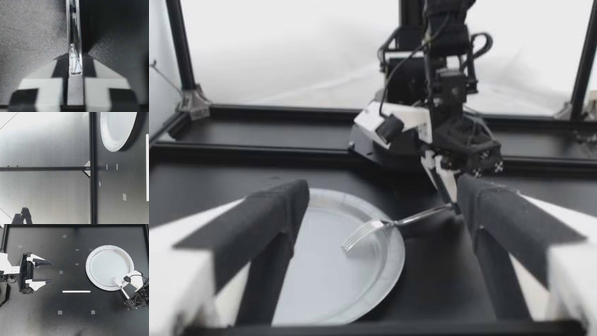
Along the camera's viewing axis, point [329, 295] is 47.2 cm out.
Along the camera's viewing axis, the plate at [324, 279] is 49.3 cm out.
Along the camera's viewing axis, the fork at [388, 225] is 56.8 cm out.
